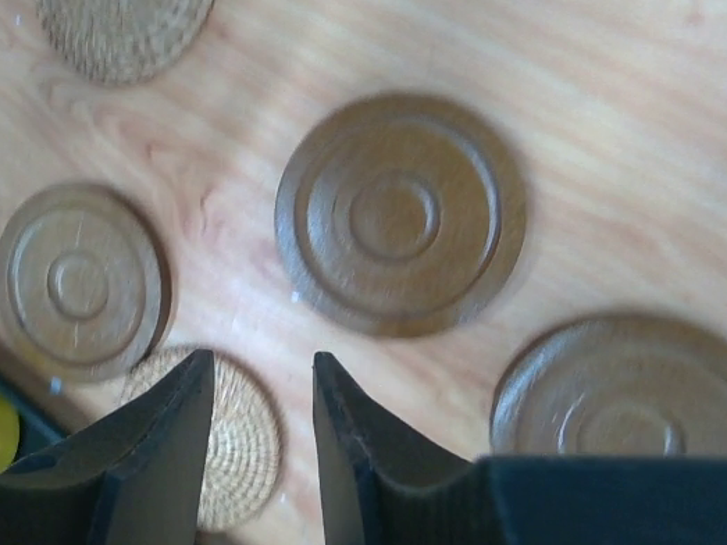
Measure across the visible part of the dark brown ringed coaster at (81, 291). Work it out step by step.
Real size ≈ 11.0 cm
Opposite edges: (55, 188), (103, 378)
Apparent size = √((103 - 55)² + (378 - 188)²) = 196 px
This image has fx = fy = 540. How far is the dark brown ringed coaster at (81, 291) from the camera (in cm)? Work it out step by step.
Distance from the camera = focal length · real size / apparent size = 540 · 11.0 / 196 = 30.3 cm
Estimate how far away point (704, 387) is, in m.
0.21
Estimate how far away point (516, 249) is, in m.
0.23
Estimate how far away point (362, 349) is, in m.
0.26
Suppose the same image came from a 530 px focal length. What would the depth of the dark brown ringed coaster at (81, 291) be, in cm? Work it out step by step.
Distance from the camera = focal length · real size / apparent size = 530 · 11.0 / 196 = 29.7 cm
